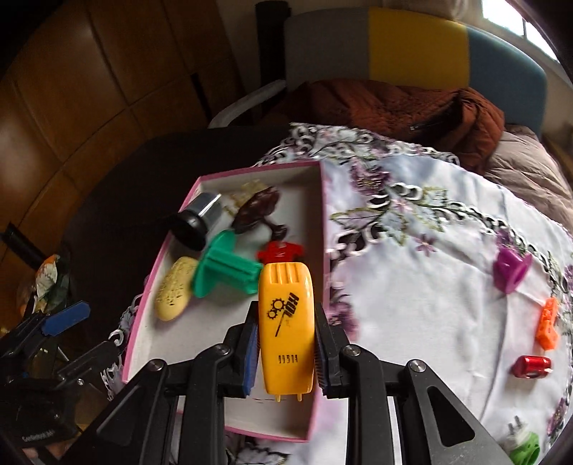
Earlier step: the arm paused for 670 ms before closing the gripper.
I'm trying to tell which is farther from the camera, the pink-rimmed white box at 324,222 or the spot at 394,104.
The spot at 394,104 is more distant.
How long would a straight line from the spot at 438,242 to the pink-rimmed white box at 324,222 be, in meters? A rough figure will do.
About 0.14m, straight-line.
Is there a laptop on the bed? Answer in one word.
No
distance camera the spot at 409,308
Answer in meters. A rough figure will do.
0.18m, roughly.
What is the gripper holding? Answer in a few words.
An orange-yellow box-shaped item
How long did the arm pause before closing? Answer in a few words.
670 ms
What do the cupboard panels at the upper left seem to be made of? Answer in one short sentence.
They seem to be made of wood.
